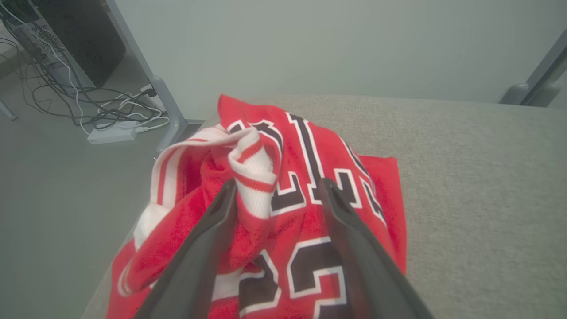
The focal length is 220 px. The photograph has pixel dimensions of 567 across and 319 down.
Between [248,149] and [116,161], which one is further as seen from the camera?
[116,161]

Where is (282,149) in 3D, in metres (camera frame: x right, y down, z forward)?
(0.001, -0.002, 0.116)

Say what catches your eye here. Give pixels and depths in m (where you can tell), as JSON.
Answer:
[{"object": "dark cabinet", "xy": [75, 35], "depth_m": 0.949}, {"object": "red jersey", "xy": [310, 212]}]

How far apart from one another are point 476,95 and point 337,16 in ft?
1.251

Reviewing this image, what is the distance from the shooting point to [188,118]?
2.360 ft

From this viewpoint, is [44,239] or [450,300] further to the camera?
[44,239]

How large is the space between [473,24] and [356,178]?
0.495 meters

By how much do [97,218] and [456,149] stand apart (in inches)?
32.36

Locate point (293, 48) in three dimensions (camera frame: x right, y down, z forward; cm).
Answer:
(2.8, -23.1, 48.5)

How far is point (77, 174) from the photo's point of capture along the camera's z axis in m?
0.722

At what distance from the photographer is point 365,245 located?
68 mm

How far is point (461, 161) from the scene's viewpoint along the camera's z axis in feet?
0.630

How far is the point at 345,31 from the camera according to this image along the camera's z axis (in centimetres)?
44.0

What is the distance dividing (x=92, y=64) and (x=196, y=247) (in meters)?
1.408

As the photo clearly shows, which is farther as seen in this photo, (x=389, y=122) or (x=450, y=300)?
(x=389, y=122)

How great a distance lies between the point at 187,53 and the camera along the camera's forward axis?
539 mm

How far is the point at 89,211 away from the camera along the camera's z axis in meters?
0.622

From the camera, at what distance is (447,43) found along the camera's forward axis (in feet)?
1.381
